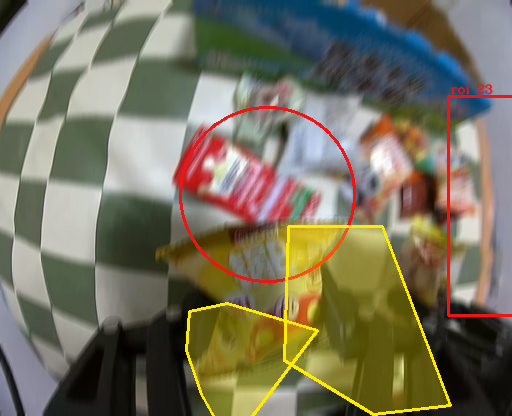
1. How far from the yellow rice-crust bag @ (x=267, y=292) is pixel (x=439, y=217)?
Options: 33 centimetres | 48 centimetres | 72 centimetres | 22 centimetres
22 centimetres
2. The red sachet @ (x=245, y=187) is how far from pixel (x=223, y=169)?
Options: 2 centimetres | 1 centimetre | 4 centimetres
2 centimetres
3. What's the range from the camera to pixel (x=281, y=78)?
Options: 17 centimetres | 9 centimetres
17 centimetres
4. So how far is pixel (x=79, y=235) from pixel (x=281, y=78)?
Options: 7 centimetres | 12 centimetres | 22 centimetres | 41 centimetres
22 centimetres
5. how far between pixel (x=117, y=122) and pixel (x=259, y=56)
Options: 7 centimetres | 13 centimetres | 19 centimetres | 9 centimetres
13 centimetres
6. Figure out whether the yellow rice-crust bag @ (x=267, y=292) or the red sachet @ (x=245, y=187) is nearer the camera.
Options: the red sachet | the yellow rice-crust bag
the yellow rice-crust bag
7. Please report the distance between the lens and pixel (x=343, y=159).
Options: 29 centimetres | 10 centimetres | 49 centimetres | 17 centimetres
17 centimetres
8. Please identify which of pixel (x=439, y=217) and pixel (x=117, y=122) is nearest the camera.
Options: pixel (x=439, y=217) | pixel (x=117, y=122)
pixel (x=117, y=122)
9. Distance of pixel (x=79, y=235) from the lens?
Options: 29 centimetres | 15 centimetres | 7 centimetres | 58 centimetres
15 centimetres
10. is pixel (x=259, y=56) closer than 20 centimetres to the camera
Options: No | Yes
Yes
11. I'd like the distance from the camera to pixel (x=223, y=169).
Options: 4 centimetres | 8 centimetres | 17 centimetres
17 centimetres
